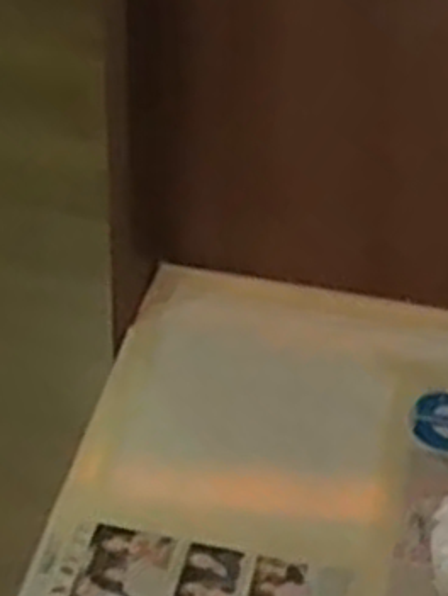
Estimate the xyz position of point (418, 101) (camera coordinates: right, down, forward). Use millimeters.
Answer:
(168, -171, 968)

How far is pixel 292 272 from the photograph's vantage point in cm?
109.1

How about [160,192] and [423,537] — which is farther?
[160,192]

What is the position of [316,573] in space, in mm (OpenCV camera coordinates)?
(72, 210, 882)

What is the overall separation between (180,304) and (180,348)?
51 mm

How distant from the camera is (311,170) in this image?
1029 millimetres

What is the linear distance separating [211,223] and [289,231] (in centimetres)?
7.4

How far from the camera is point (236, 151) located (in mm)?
1032

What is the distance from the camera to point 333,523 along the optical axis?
912mm

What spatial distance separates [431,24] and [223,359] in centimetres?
34.3

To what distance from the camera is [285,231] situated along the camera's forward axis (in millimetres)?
1064

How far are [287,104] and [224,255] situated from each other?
0.548 feet

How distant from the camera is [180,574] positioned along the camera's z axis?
0.868 m

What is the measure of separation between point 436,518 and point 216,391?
219 mm

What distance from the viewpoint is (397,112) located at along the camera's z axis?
0.980m

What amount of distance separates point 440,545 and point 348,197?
32.4cm

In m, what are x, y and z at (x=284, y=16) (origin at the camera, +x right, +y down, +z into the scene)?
(0.050, -0.237, 0.943)

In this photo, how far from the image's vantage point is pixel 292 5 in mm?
936

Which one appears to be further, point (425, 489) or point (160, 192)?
point (160, 192)

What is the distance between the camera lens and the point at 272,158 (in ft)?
3.380
